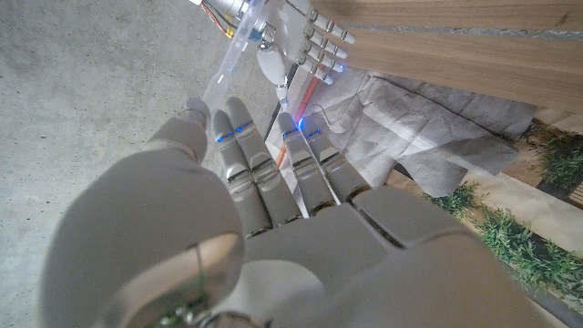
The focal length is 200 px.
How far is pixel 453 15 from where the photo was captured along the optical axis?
0.313m

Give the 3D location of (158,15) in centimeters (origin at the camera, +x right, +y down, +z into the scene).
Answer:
(-36.3, -39.8, 57.9)

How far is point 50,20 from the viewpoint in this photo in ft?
1.517

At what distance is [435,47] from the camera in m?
0.411

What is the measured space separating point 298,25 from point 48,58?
0.602 meters

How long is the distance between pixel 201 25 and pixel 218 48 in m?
0.079

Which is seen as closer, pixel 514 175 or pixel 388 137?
pixel 514 175

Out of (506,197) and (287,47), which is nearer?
(287,47)

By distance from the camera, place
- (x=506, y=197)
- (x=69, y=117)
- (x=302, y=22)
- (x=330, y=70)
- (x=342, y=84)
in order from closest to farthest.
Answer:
(x=302, y=22)
(x=330, y=70)
(x=506, y=197)
(x=69, y=117)
(x=342, y=84)

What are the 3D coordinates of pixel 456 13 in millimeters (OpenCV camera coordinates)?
(255, -215, 307)

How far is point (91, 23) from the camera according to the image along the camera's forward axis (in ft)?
1.650

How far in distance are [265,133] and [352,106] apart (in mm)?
449

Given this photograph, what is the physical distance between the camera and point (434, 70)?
499 millimetres

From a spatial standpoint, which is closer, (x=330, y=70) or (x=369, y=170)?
(x=330, y=70)

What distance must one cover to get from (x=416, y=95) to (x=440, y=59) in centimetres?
16.7

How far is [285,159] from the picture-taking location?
91.5 centimetres

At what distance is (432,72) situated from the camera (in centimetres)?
51.3

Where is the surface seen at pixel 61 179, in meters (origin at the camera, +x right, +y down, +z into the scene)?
(-0.652, 0.030, 0.590)

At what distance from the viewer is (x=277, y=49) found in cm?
31.8

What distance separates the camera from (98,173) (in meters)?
0.644

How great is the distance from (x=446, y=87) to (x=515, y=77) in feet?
0.554

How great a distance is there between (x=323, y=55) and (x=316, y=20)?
57 mm

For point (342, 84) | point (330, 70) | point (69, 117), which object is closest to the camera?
point (330, 70)
